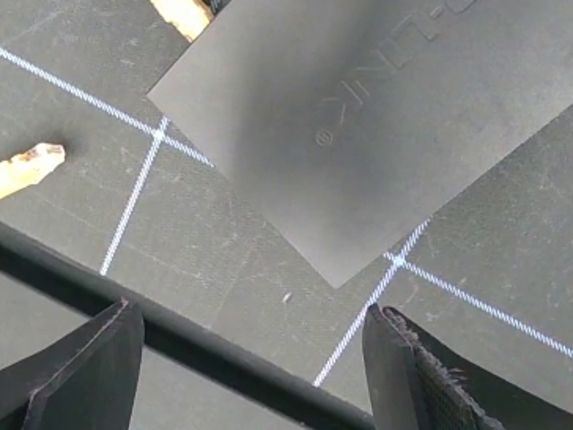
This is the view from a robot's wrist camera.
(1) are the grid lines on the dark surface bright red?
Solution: No, the grid lines are white or pale.
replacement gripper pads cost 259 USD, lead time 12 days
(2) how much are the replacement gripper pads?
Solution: They cost 259 USD.
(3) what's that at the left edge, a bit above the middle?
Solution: It's the end of a yellowish, rough-tipped piece that looks like wood.
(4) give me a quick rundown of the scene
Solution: The camera looks down at a dark, scuffed surface marked with pale grid lines. A flat dark grey item with embossed lettering lies at the top, and there are yellowish pieces toward the left. Two dark gripper fingers and a black bar show along the bottom.
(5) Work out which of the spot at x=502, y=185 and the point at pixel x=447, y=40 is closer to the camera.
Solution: The point at pixel x=447, y=40.
